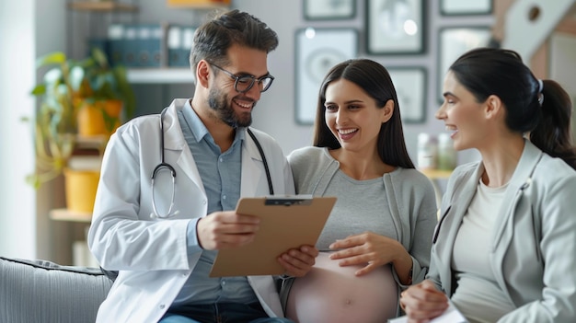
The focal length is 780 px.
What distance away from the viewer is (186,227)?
1.99 meters

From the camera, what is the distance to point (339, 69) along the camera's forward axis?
7.76 feet

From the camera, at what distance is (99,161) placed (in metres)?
4.66

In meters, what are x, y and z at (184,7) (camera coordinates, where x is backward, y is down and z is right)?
(-4.90, -0.97, -0.65)

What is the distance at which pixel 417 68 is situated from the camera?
4820 mm

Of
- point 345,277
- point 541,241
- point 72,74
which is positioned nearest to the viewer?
point 541,241

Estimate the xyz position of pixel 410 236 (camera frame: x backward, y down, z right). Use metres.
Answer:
(-2.35, 0.23, 0.37)

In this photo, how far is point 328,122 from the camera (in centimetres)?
238

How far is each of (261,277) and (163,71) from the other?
287cm

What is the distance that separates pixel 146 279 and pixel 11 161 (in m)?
3.00

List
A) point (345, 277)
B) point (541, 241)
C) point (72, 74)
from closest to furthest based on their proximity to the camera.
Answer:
point (541, 241) < point (345, 277) < point (72, 74)

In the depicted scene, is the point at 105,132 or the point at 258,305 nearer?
the point at 258,305

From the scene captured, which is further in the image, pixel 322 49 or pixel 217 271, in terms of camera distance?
pixel 322 49

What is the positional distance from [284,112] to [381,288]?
2.94m

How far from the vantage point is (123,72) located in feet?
15.5

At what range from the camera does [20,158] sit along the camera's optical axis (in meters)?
4.76

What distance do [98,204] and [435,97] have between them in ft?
10.1

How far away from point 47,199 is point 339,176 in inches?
118

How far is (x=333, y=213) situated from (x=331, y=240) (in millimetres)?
81

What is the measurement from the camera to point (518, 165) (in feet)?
6.25

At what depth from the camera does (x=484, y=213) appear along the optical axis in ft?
6.50

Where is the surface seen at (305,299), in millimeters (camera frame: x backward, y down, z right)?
(-2217, 394, 49)

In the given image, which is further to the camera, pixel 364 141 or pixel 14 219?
pixel 14 219
